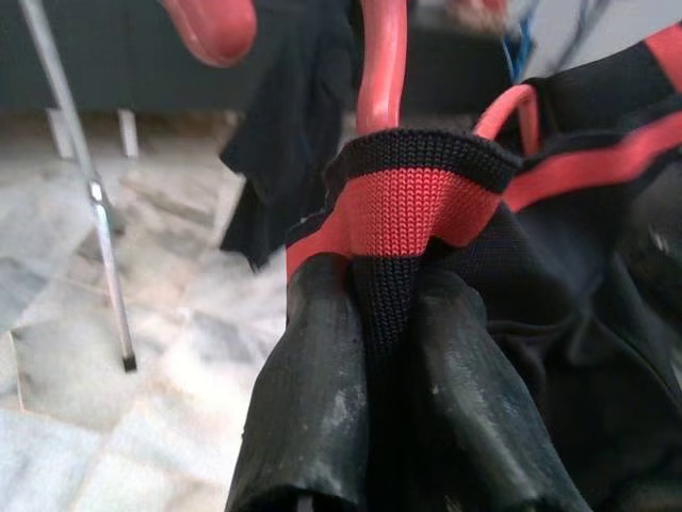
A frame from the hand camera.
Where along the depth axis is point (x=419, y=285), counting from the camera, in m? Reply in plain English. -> Point (x=419, y=285) lies at roughly 0.078 m from the camera.
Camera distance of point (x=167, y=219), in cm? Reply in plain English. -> The camera sees point (x=167, y=219) at a depth of 127.7 cm.
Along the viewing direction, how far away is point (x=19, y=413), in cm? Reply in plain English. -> Point (x=19, y=413) lies at roughly 78.4 cm from the camera.
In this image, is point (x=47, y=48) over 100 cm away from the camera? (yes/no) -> No
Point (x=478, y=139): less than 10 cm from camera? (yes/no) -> Yes
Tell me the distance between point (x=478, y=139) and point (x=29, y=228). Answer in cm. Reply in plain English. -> As the crow flies, point (x=478, y=139) to point (x=29, y=228) is 136.6 cm.
